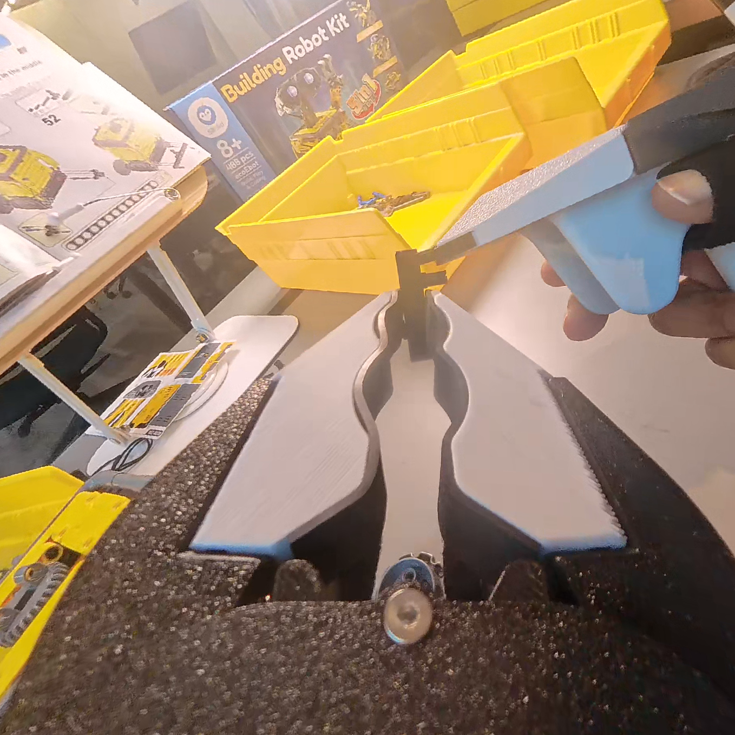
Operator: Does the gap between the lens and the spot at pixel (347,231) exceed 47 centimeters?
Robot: no
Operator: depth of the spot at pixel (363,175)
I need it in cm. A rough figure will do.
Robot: Close to 59 centimeters.
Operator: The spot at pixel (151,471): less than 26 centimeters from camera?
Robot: no
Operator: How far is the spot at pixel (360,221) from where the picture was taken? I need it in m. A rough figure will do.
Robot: It's roughly 0.34 meters from the lens.
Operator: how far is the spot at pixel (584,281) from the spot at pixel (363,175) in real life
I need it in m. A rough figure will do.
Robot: I get 0.50 meters.
